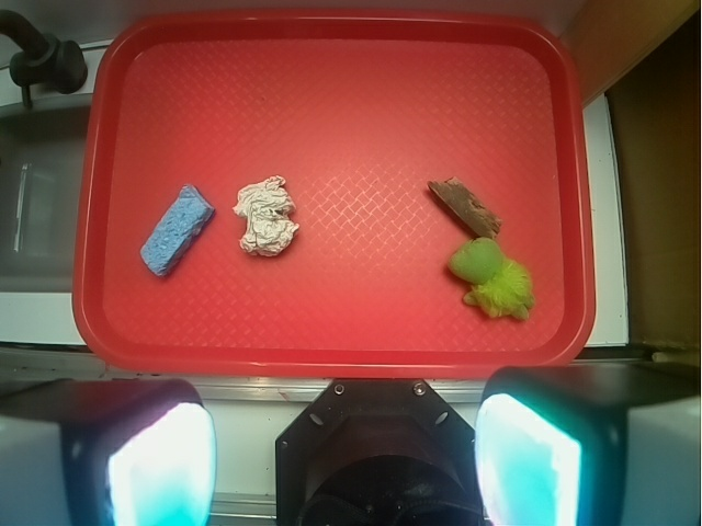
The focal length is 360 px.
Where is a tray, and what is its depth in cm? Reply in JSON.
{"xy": [329, 339], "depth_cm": 29.2}
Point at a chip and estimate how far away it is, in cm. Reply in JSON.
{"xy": [465, 205], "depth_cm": 28.5}
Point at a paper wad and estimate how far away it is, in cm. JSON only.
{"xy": [265, 217], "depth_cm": 28.1}
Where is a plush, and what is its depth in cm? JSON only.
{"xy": [494, 277], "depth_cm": 27.5}
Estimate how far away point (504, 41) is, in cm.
30.9
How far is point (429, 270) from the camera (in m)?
0.30
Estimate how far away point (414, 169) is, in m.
0.30
